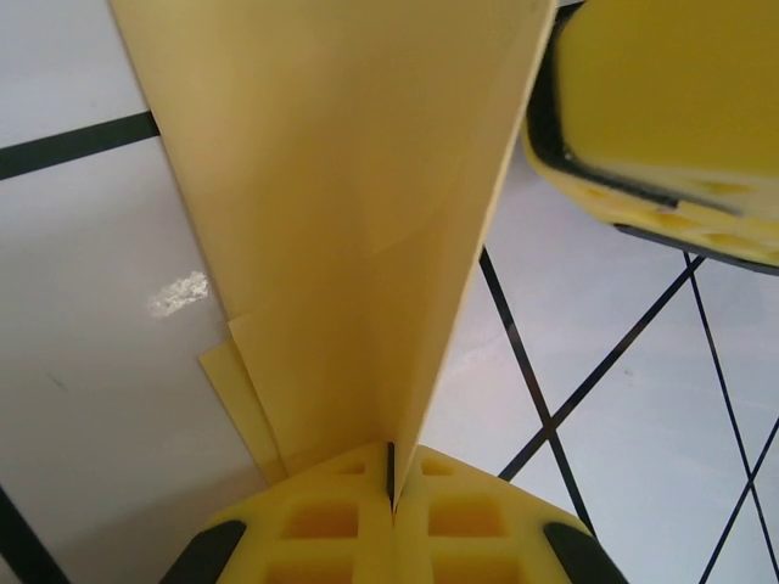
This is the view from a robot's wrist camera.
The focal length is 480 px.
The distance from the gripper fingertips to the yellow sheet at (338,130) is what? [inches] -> Around 2.7 in, I'd say.
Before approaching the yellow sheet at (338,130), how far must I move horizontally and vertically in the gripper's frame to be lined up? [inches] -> It's 0.4 in to the left and 2.3 in up in the gripper's frame.
